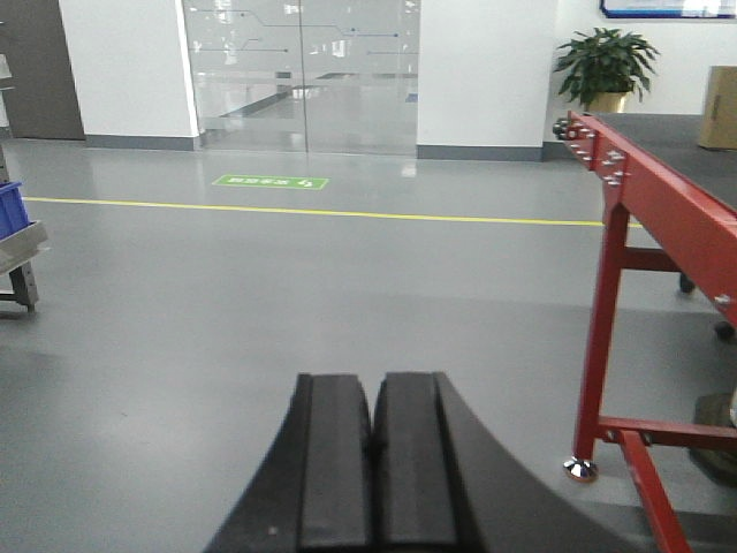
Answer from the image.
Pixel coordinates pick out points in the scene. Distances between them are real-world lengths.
- Between the spot at column 425, row 323 and the spot at column 111, row 360, what's the distance? Round it.
- 1.0 metres
- Between the spot at column 539, row 278 and the red table near column 645, row 173, what's the distance? Round it.
- 1.4 metres
- Between the spot at column 69, row 500 and the spot at column 638, row 74, what's the distance? Round it.
- 4.0 metres
- Between the spot at column 419, row 257 and the spot at column 492, row 194, what's the distance? Round it.
- 1.1 metres
- So how much further back is the spot at column 69, row 500 than the red table near column 645, row 173, then? Round it.
- 0.3 metres
